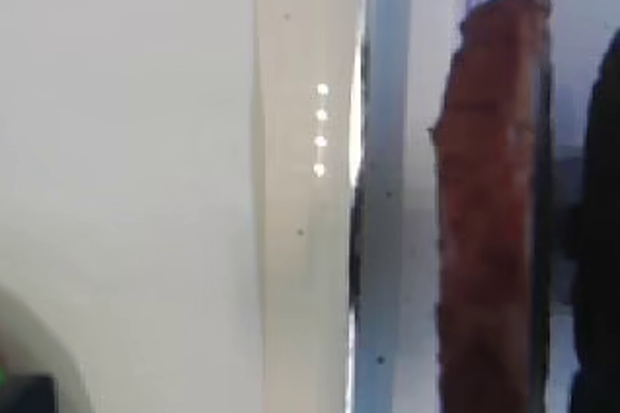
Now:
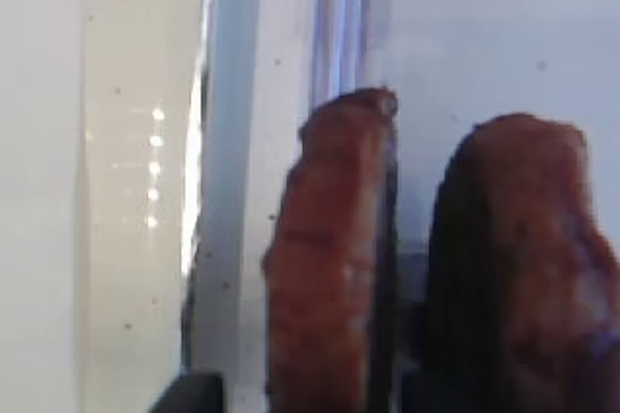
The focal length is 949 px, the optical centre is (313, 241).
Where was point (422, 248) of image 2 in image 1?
[577, 152]
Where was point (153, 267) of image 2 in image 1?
[321, 180]
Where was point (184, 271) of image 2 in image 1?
[350, 183]
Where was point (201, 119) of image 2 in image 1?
[363, 40]
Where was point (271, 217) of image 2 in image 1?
[430, 129]
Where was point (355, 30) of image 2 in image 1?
out of view
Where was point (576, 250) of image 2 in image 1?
out of view
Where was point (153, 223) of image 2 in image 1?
[320, 138]
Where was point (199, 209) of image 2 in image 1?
[363, 124]
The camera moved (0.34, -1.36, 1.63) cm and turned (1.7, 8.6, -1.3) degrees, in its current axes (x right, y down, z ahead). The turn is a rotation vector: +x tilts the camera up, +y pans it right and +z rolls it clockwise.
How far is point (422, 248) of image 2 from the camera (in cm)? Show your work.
Match in image 1: (577, 152)
Lens distortion: small
Without the rotation = (577, 152) rotated by (-1.7, -8.6, 1.3) degrees = (430, 187)
Shift in y = 187 - 248 = -61 px
Pixels from centre = 187 - 241 = -54 px
Depth = (focal length * move down - pixels from centre * move ahead) / shift = (949 * (-1.36) - (-54) * 1.63) / (-61) = (-1290.64 - (-88.02)) / (-61) = -1202.62 / (-61) = 19.7 cm
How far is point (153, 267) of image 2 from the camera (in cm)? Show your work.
Match in image 1: (321, 180)
Lens distortion: small
Without the rotation = (321, 180) rotated by (-1.7, -8.6, 1.3) degrees = (179, 206)
Shift in y = 206 - 267 = -61 px
Pixels from centre = 206 - 241 = -35 px
Depth = (focal length * move down - pixels from centre * move ahead) / shift = (949 * (-1.36) - (-35) * 1.63) / (-61) = (-1290.64 - (-57.05)) / (-61) = -1233.59 / (-61) = 20.2 cm
